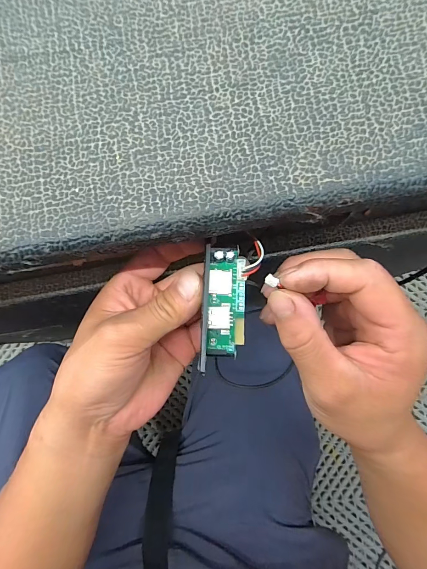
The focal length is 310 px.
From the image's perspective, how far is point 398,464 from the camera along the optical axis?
20.0 cm

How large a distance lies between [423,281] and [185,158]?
779mm

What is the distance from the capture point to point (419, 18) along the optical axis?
0.514 ft

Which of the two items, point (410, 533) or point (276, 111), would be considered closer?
point (276, 111)

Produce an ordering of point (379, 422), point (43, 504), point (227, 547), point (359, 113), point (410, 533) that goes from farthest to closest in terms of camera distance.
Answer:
point (227, 547) > point (410, 533) > point (43, 504) > point (379, 422) > point (359, 113)

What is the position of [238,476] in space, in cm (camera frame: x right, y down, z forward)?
(3.1, 24.5, 39.6)

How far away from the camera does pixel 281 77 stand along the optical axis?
0.156m

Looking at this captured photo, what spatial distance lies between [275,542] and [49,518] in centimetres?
29.3

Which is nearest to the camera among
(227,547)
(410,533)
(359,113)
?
(359,113)

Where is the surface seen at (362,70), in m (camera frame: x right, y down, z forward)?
(0.074, -0.107, 0.155)

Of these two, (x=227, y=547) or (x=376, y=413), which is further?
(x=227, y=547)

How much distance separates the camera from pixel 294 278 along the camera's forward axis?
0.539ft

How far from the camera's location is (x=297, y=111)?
0.503ft

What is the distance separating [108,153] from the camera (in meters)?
0.152

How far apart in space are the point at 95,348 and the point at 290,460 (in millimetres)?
344

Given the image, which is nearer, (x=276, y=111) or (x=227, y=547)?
(x=276, y=111)

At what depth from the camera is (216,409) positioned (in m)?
0.431

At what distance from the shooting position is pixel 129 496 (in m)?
0.392

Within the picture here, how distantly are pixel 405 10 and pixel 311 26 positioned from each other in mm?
48

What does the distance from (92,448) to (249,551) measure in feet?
0.966

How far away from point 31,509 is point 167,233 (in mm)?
197

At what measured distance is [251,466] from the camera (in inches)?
15.71

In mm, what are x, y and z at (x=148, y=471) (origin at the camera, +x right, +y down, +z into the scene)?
(-86, 251, 416)
